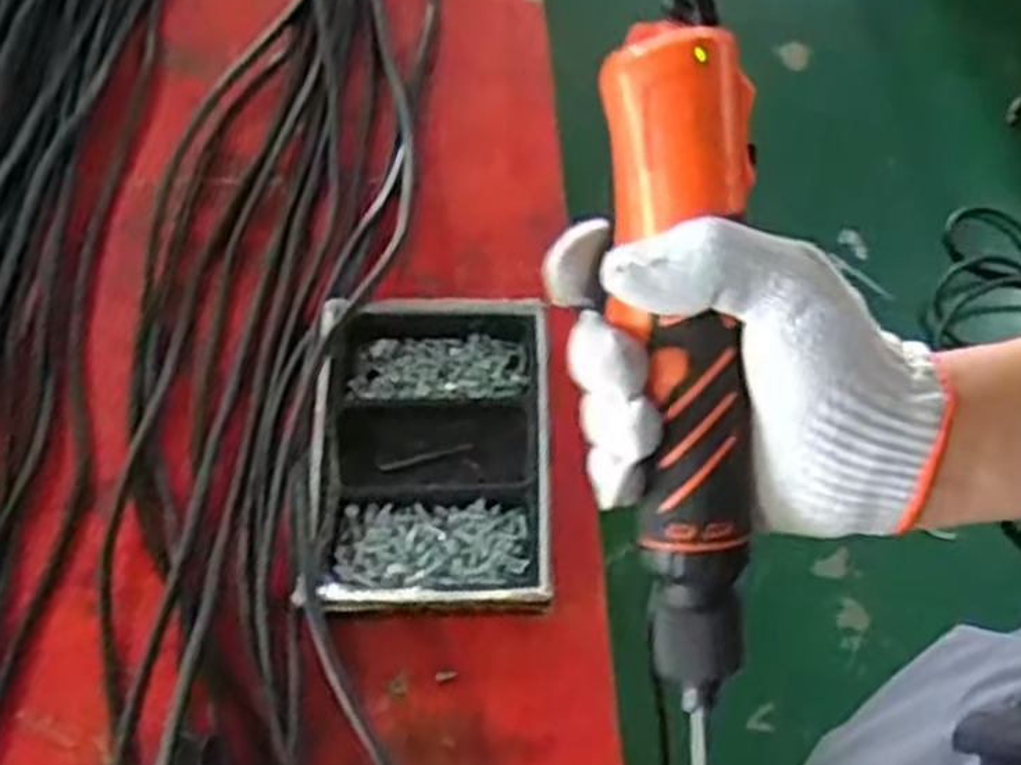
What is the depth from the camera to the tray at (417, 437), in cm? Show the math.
Edges: (433, 298), (431, 609)
Real size across the line of sight ≈ 20.7 cm
Size in pixels = √((433 - 431)² + (609 - 298)²) = 311 px
Focal length ≈ 1080 px
Distance from the camera = focal length × real size / size in pixels = 1080 × 20.7 / 311 = 71.9 cm
